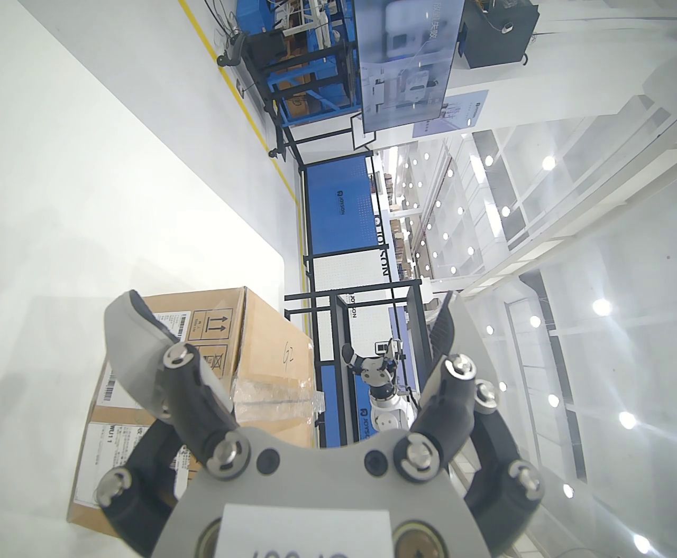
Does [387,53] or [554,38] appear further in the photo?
[554,38]

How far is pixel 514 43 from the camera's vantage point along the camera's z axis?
257.1cm

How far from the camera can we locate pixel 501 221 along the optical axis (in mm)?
4559

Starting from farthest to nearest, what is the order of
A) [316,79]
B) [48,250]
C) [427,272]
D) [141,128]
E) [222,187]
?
[427,272] → [316,79] → [222,187] → [141,128] → [48,250]

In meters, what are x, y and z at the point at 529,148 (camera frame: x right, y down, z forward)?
(3.345, -2.206, 3.911)

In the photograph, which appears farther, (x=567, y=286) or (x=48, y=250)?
(x=567, y=286)

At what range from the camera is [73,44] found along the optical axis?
0.79 meters

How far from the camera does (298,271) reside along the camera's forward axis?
317.3 cm

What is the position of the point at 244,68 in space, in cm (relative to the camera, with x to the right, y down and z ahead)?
(-74.7, -201.3, 227.4)

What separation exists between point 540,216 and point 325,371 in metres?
4.21

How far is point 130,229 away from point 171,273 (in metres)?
0.08

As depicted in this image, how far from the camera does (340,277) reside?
3.36 meters

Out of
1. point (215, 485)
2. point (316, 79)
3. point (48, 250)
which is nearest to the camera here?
point (215, 485)

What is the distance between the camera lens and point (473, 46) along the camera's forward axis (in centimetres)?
270.9

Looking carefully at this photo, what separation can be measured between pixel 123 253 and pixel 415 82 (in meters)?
2.87

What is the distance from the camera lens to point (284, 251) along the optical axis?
9.129 ft

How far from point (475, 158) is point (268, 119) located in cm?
389.7

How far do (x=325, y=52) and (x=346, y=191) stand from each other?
1749 millimetres

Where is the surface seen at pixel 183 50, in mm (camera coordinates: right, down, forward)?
(-856, -1418, 1435)

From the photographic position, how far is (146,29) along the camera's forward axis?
1.15m

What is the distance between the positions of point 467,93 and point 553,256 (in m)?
3.11

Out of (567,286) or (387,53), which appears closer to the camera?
(387,53)

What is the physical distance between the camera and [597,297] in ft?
11.20
